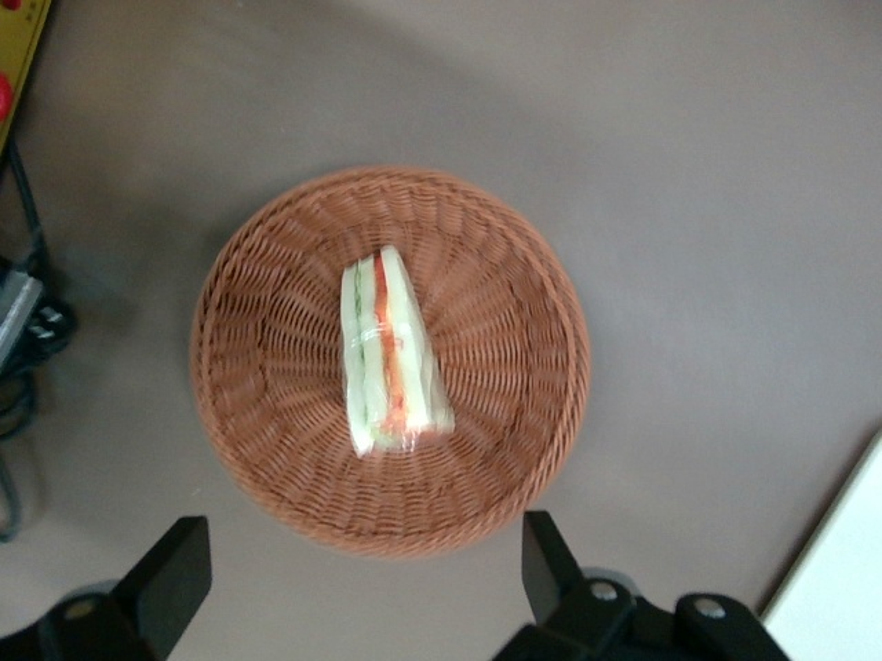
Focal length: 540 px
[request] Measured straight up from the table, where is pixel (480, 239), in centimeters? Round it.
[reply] 3 cm
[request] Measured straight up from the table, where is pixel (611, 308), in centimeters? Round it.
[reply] 0 cm
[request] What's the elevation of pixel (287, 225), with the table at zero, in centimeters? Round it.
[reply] 4 cm
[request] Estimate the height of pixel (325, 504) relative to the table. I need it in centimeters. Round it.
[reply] 4 cm
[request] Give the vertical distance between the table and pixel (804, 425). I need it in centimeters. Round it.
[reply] 0 cm
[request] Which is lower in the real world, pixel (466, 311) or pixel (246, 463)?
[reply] pixel (466, 311)
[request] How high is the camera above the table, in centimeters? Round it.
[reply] 43 cm
